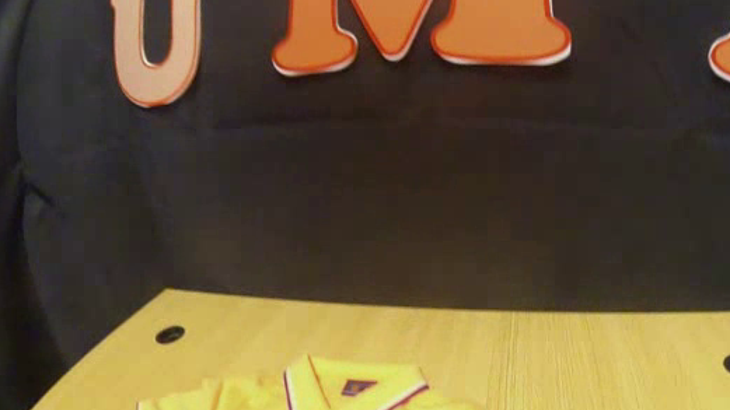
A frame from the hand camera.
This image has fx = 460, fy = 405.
- How far do you reckon the surface at (220, 105) is from the wooden table at (617, 378)?
- 638 mm.
- Checking: how far is the surface at (203, 218) from my camera right now?
- 709 mm.
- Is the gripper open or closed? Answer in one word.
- Unclear
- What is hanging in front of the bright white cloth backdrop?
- The backdrop is black, with orange letters on it.
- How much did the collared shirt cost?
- Can't tell from the photo.
